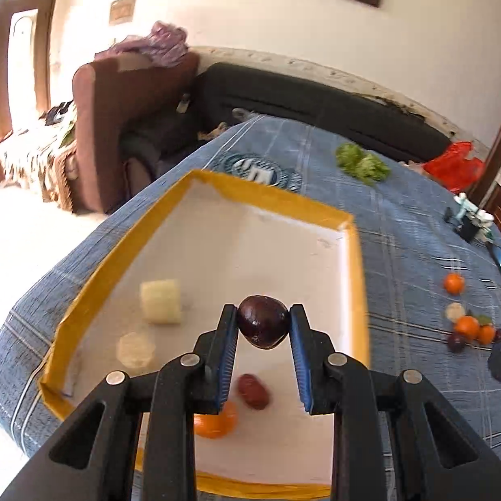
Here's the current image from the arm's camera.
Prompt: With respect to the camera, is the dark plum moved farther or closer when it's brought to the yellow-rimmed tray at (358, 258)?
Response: Farther

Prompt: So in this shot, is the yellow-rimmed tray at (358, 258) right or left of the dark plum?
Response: Right

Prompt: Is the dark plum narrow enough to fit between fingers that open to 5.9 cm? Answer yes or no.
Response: Yes

